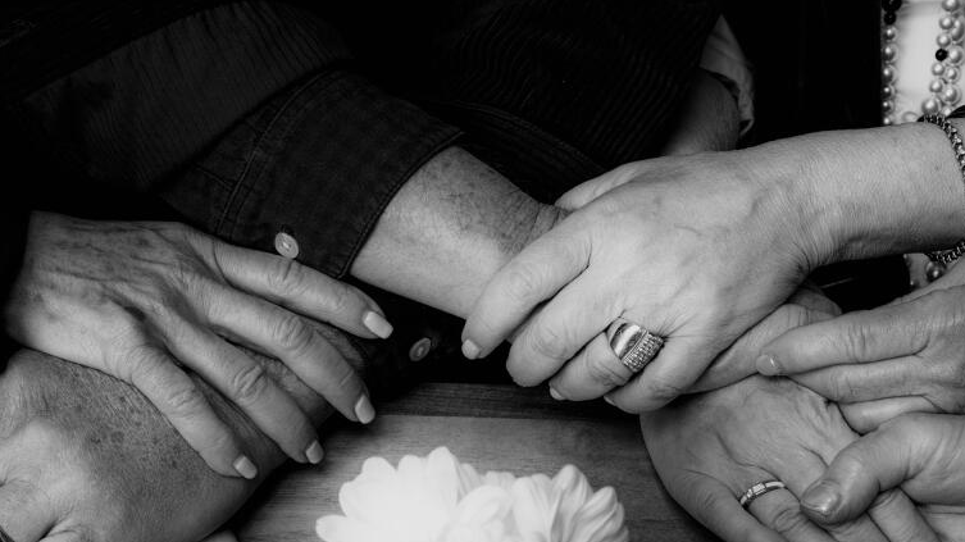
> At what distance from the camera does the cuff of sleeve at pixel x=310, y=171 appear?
Approximately 0.532 metres
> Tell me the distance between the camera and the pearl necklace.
Approximately 0.672 metres
